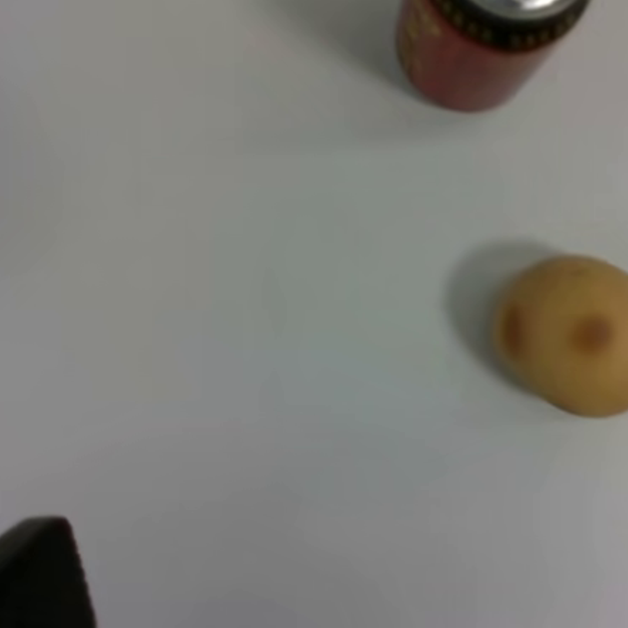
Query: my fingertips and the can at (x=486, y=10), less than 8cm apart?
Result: No.
